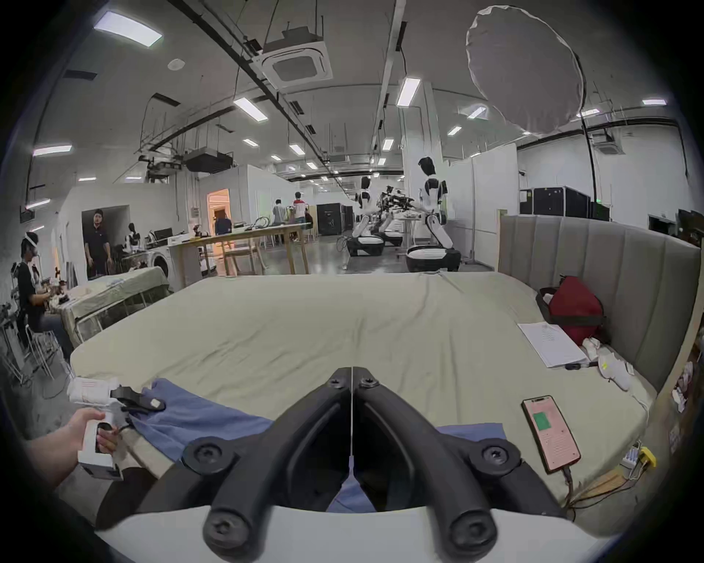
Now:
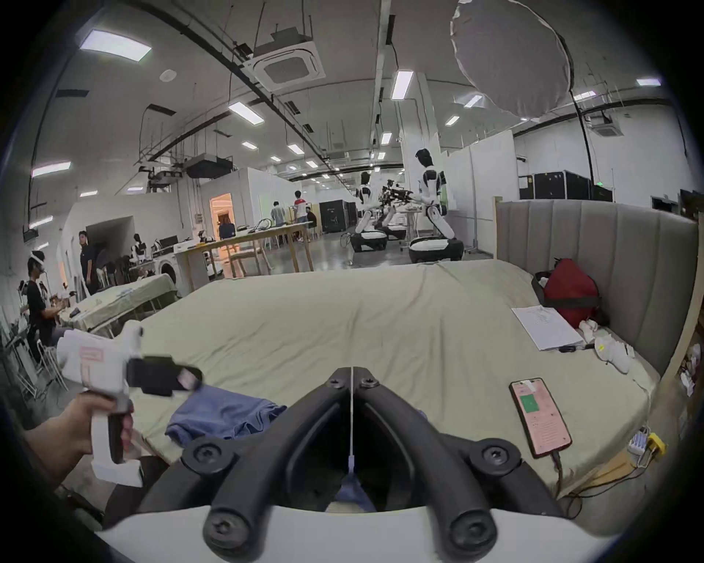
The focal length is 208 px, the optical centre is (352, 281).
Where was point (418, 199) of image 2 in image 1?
[418, 207]
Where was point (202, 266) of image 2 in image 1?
[195, 261]
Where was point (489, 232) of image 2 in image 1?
[486, 244]
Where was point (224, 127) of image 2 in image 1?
[227, 122]
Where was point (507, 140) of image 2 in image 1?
[510, 153]
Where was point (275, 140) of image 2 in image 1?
[277, 139]
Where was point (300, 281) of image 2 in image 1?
[298, 283]
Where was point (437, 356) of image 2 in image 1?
[448, 371]
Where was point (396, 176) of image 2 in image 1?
[395, 183]
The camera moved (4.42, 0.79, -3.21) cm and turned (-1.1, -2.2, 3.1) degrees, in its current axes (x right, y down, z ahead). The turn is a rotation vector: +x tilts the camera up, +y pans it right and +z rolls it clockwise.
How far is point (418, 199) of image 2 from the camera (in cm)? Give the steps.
Match in image 1: (418, 207)
Lens distortion: small
Corrected for the turn = (418, 207) rotated by (1.1, 2.2, -3.1) degrees = (423, 198)
Disparity in x = 423 - 418 = 5 px, too small to triangulate
Depth by eye ≈ 222.5 cm
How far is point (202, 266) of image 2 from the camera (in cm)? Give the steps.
Match in image 1: (195, 261)
Lens distortion: too large to triangulate
Depth by eye ≈ 254.0 cm
